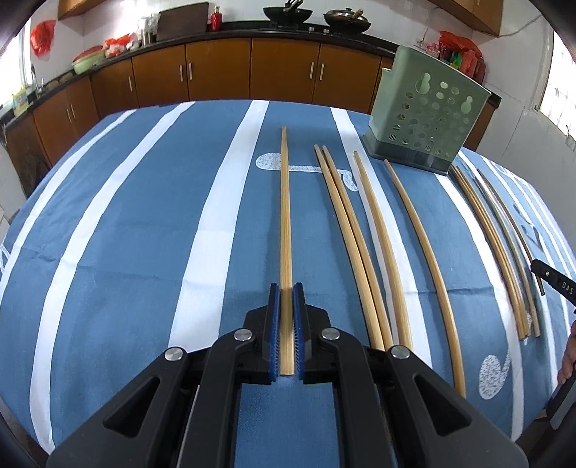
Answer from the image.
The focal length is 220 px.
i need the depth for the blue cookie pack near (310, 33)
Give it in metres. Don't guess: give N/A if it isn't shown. N/A
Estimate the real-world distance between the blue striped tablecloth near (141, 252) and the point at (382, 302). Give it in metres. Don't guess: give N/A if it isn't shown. 0.166m
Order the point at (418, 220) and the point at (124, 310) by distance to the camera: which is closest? the point at (124, 310)
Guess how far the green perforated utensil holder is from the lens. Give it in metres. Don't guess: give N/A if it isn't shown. 0.190m
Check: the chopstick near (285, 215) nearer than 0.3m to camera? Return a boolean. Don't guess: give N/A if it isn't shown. true
